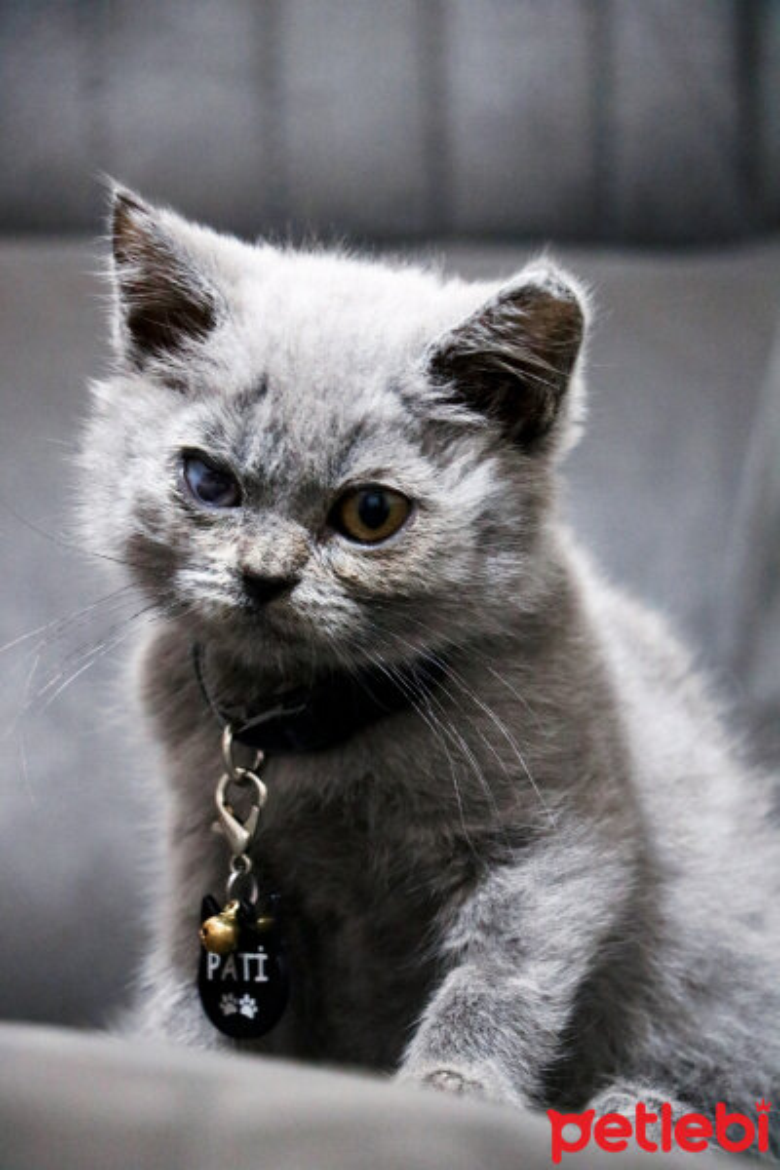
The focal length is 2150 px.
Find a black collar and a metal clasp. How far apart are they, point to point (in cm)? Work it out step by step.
Black collar: at (326, 706), depth ≈ 44.7 cm
Metal clasp: at (225, 806), depth ≈ 45.1 cm
Gap in the image plane ≈ 3.0 cm
Depth gap = 45.1 − 44.7 = 0.4 cm
Distance = √(gap in the image plane² + depth gap²) = √(3.0² + 0.4²) = 3.0 cm
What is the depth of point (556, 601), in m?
0.46
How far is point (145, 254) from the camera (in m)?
0.45
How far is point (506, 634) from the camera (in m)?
0.45
